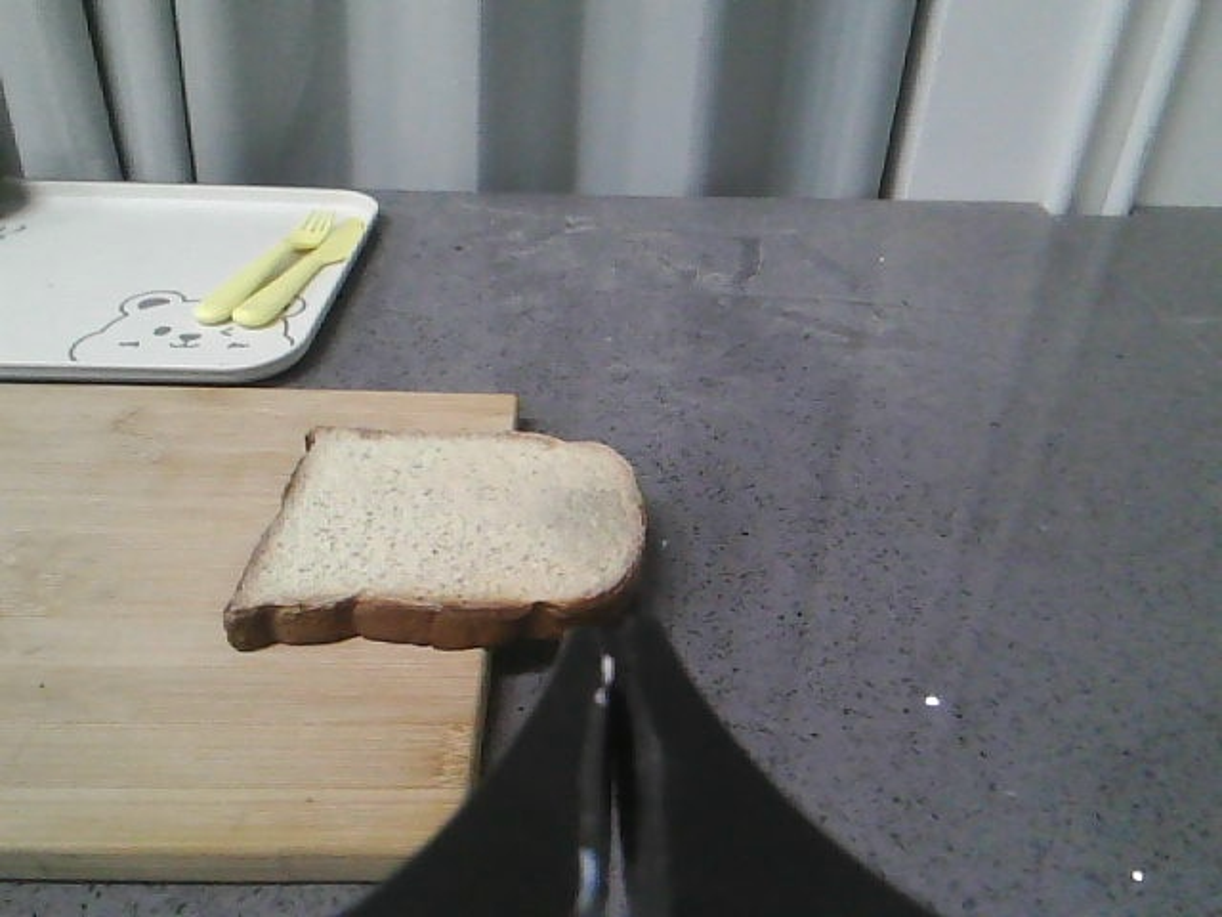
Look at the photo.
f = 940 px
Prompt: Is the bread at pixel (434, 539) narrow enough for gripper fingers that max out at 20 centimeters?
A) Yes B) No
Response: A)

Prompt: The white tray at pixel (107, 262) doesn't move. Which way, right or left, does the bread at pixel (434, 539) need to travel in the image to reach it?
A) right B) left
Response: B)

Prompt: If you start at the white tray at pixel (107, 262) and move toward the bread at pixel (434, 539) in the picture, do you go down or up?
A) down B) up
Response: A)

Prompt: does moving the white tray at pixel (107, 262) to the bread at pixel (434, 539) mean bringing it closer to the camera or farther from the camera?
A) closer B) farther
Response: A)

